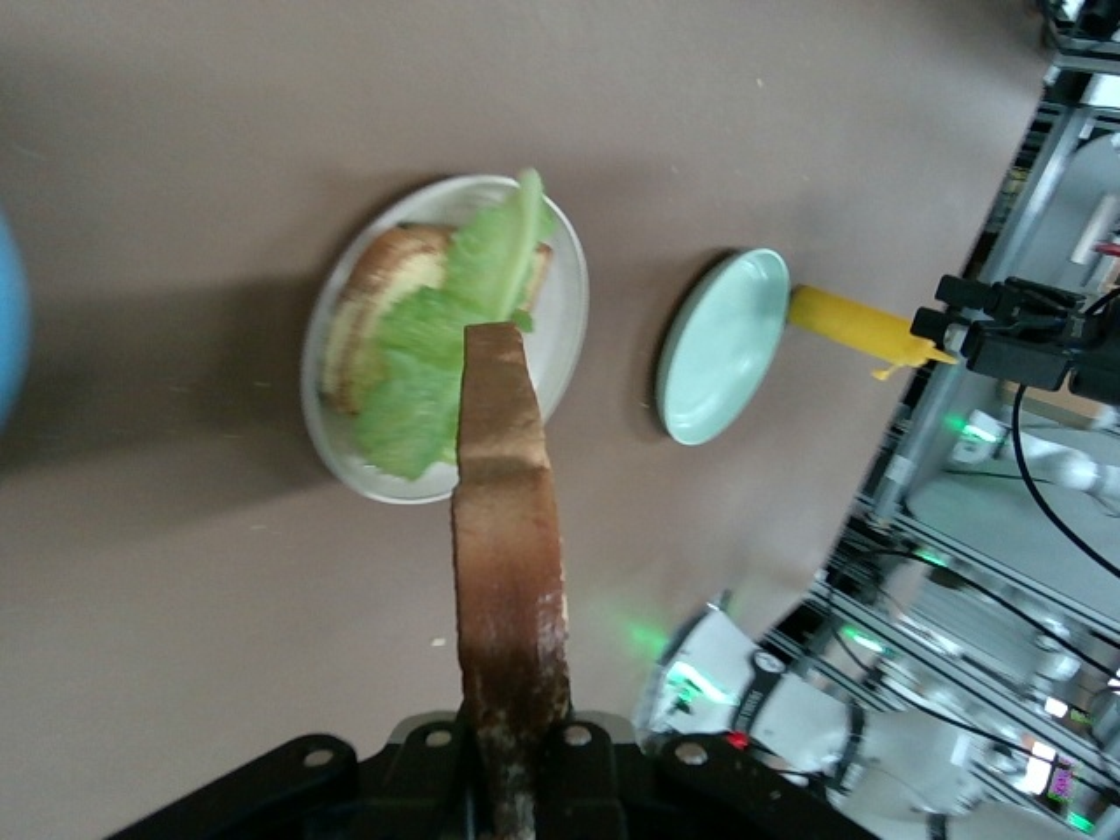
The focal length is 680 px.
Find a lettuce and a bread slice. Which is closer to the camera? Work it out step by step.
Lettuce: at (406, 427), depth: about 33.3 cm
Bread slice: at (511, 608), depth: about 12.6 cm
Compare the depths: 12.6 < 33.3
Closer: bread slice
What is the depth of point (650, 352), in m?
0.607
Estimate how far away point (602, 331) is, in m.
0.540
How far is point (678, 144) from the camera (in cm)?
50.7
